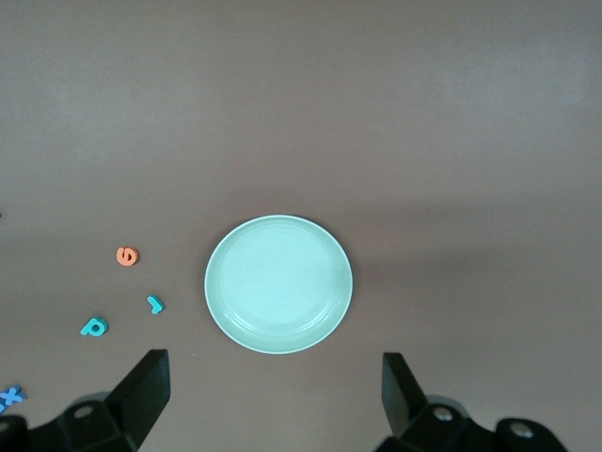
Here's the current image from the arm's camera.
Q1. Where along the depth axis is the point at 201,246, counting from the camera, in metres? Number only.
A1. 0.495

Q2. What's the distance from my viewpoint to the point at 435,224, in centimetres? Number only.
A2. 50.6

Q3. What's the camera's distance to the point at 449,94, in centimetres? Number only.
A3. 47.0

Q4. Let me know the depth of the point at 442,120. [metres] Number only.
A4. 0.476

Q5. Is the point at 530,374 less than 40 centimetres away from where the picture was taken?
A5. no

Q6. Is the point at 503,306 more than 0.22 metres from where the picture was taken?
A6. yes

